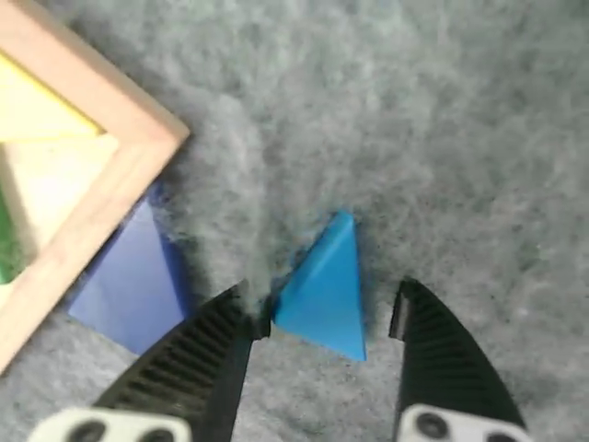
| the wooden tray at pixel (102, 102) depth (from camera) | 9.0 centimetres. |
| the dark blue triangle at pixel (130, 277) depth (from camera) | 11.5 centimetres. |
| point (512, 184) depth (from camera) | 10.3 centimetres. |
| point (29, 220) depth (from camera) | 10.6 centimetres. |
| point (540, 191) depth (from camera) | 10.3 centimetres. |
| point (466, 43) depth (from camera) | 9.0 centimetres. |
